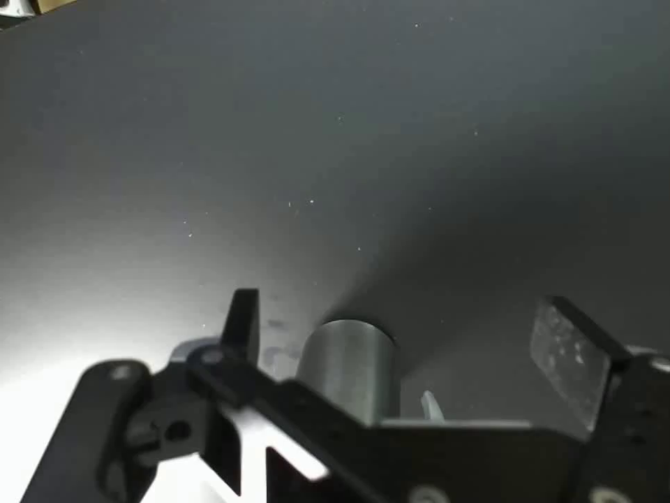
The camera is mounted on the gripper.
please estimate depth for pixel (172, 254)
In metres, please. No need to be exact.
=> Estimated at 0.48m.
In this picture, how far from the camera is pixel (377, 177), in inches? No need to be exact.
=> Pixel (377, 177) sits about 17in away.
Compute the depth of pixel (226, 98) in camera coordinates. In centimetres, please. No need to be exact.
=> I'd say 42cm.
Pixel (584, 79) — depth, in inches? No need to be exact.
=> Roughly 16in.
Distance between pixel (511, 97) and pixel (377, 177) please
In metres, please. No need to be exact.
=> Roughly 0.12m in a straight line.
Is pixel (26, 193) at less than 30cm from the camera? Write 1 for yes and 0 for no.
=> 0
